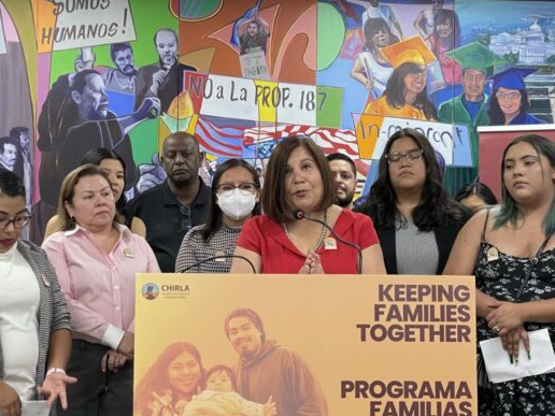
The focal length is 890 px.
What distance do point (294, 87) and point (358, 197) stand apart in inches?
34.4

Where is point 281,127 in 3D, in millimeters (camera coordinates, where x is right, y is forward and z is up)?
(26, 6109, 552)

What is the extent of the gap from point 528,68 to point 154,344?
185 inches

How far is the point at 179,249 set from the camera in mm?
4301

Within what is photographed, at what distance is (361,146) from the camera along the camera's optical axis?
6.15 metres

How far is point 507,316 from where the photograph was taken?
2926mm

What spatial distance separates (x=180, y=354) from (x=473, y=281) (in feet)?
2.54

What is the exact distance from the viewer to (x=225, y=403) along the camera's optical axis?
7.31 feet

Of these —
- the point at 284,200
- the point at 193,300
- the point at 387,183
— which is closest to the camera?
the point at 193,300

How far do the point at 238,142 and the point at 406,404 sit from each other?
3.96m

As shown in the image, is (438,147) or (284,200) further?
(438,147)

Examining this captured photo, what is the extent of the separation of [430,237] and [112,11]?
10.7 ft

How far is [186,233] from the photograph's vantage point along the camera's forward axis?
4155 millimetres

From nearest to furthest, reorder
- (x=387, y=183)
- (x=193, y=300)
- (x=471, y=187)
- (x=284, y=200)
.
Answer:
(x=193, y=300) < (x=284, y=200) < (x=387, y=183) < (x=471, y=187)

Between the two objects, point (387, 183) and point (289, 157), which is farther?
point (387, 183)

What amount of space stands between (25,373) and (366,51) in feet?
12.7

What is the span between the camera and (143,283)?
2261mm

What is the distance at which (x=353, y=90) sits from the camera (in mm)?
6153

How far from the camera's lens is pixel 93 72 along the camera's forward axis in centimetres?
595

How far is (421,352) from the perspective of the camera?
7.55 feet

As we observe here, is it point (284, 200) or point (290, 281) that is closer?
point (290, 281)

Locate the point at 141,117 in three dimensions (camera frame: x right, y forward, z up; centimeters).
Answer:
(-91, 597, 61)

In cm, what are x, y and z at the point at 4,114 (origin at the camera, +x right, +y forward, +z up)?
(-180, 587, 62)
